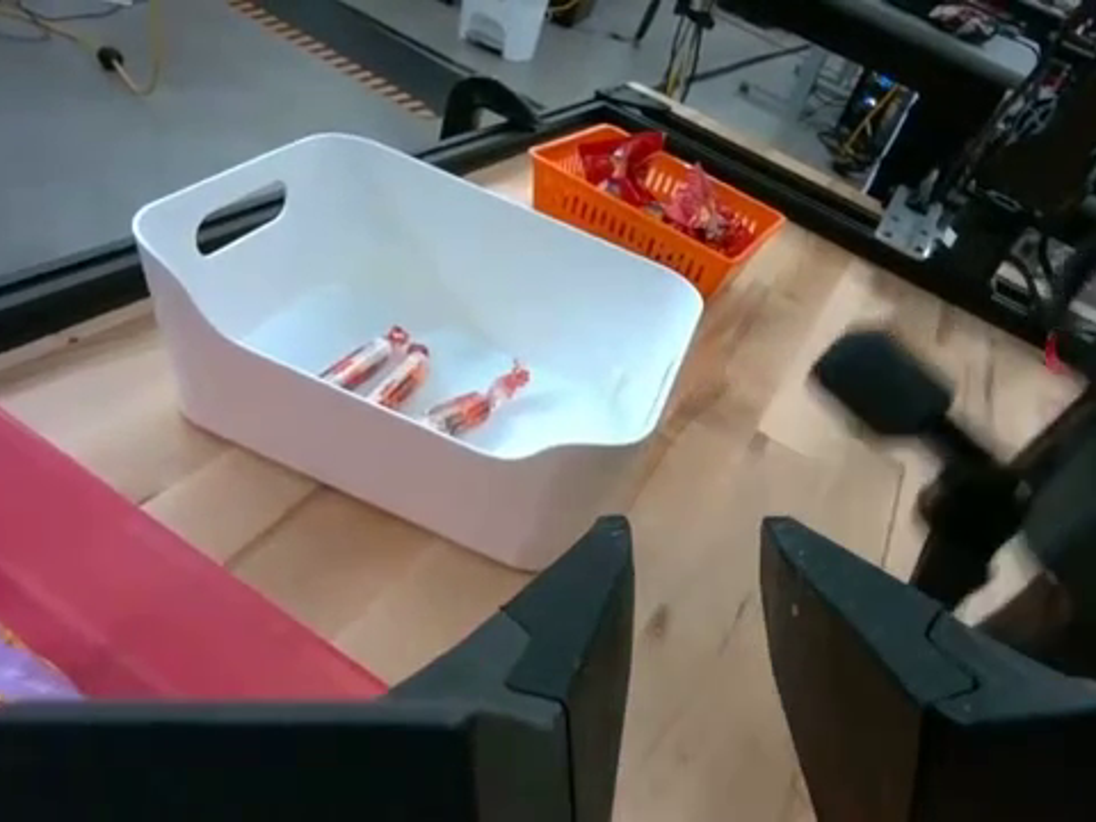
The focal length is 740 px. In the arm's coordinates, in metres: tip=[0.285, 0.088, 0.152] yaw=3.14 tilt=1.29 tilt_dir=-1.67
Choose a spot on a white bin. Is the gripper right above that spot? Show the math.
White bin: pixel (261, 309)
Going straight down, the gripper lands: below the image
Error right in the image ~ -0.144 m
Error up in the image ~ 0.220 m
Image right, in the arm's axes = (cos(yaw), sin(yaw)) = (cos(3.14), sin(3.14)) = (-1.000, 0.002)
Image up, in the arm's axes = (-sin(yaw), cos(yaw)) = (-0.002, -1.000)
Move = error right * image right + error up * image up = -0.144 * (-1.000, 0.002) + 0.220 * (-0.002, -1.000) = (0.144, -0.220) m
Goal = tip + move = (0.285, 0.088) + (0.144, -0.220) = (0.429, -0.132) m
Distance to move = sqrt(0.144**2 + (-0.220)**2) = 0.263 m
Lined up (within 0.02 m)? 0.263 >= 0.02, so no
